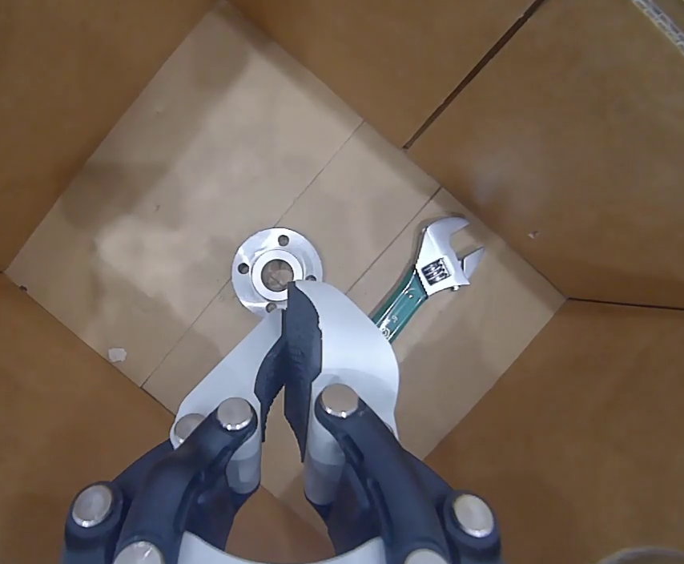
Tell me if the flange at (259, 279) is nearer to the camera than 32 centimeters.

yes

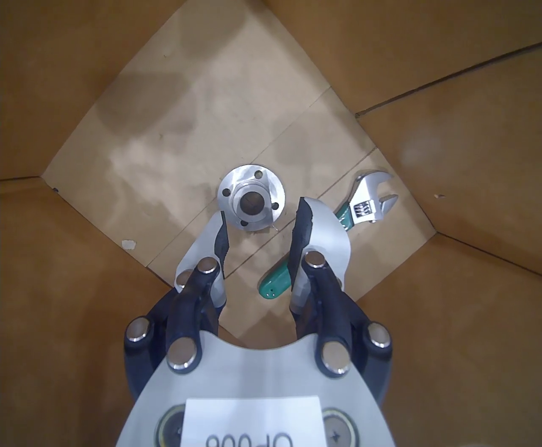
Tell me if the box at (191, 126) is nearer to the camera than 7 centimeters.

no

